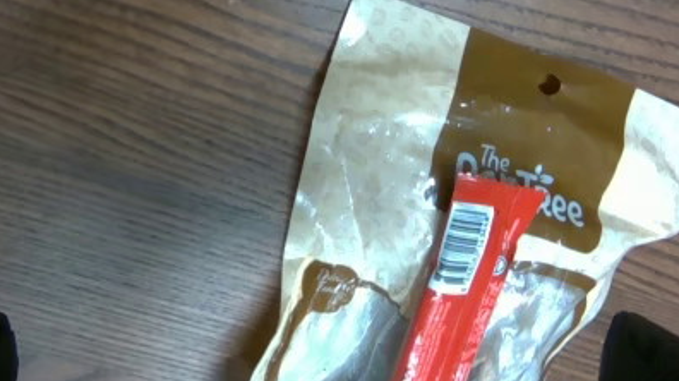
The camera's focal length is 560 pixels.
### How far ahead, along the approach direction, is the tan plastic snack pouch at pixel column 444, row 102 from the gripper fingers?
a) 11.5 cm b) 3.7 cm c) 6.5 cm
a

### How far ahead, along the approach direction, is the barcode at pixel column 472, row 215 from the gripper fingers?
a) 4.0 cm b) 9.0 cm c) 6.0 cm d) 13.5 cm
b

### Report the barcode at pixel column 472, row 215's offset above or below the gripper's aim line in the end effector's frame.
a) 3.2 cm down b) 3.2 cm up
a

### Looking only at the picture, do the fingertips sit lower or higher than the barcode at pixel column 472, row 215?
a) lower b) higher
a

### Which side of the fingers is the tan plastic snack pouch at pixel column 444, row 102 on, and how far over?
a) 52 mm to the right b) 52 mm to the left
a

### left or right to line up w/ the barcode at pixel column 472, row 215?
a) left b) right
b

